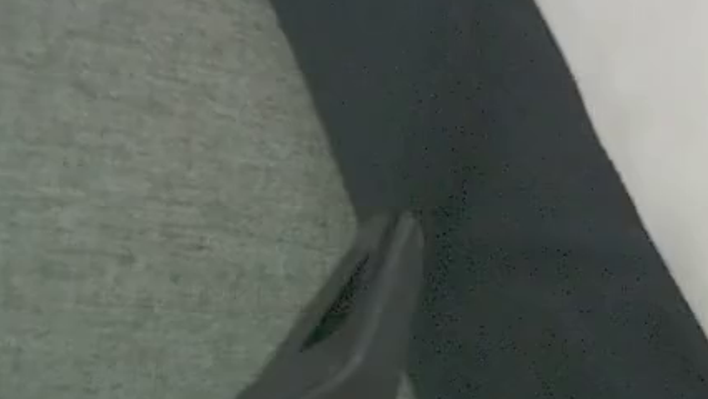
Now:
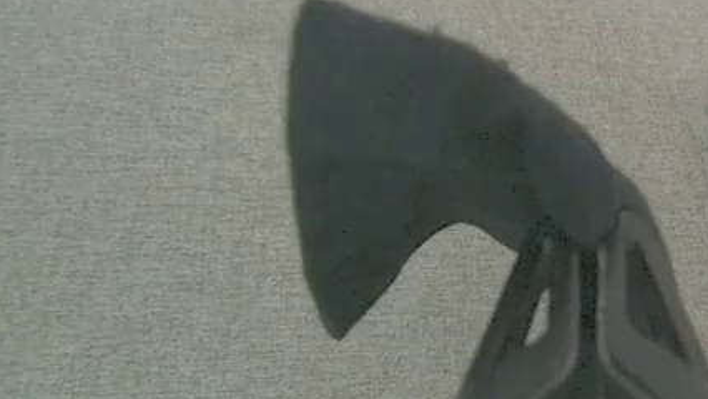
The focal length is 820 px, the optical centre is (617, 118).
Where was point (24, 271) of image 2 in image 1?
out of view
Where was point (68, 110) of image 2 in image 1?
out of view
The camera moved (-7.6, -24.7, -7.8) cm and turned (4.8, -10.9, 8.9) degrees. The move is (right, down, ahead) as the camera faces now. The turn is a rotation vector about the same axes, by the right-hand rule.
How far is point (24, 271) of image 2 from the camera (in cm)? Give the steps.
Same point in image 1: out of view, so can't triangulate
Estimated depth ≈ 26.0 cm
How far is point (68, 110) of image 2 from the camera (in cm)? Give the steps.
Same point in image 1: out of view, so can't triangulate
Estimated depth ≈ 29.4 cm
